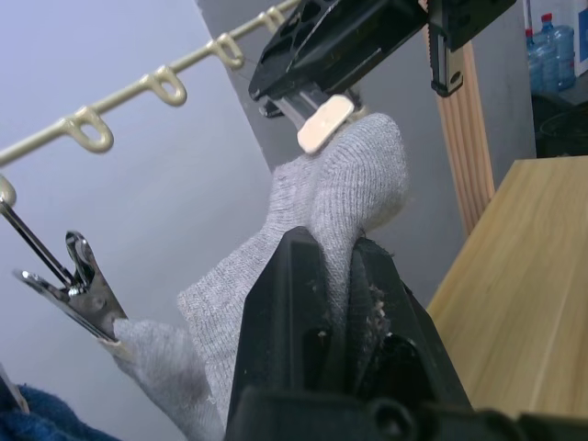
Prompt: The spot at (557, 216) and the spot at (575, 302): which is further from the camera?
Response: spot at (557, 216)

Prompt: Does the spot at (537, 264) or the spot at (262, 288) sit farther from the camera?
Response: spot at (537, 264)

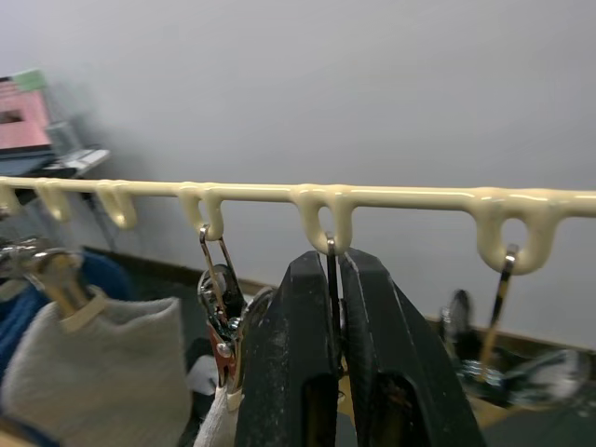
Prompt: The spot at (408, 202) and the spot at (66, 171): which is further from the camera?
Response: spot at (66, 171)

Prompt: Does the spot at (44, 71) or the spot at (361, 326) sit farther from the camera?
Response: spot at (44, 71)

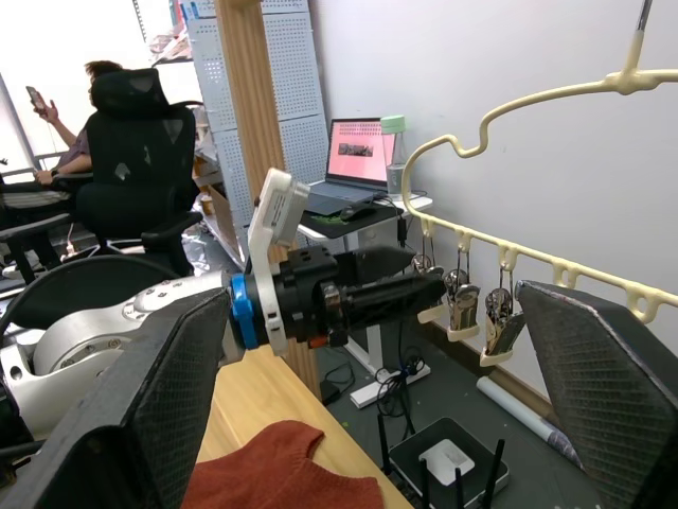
Prompt: The spot at (259, 151) and the spot at (537, 311): which is further from the camera?
Response: spot at (259, 151)

Prompt: Does the spot at (532, 402) or the spot at (305, 387) sit farther from the camera?
Response: spot at (532, 402)

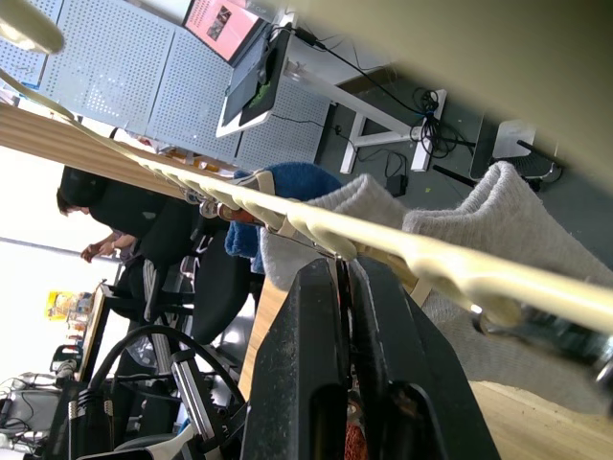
Prompt: The spot at (459, 277) and the spot at (50, 23): which is further from the camera?
Response: spot at (50, 23)

Prompt: Does the spot at (169, 111) or the spot at (513, 176) sit farther from the camera?
Response: spot at (169, 111)

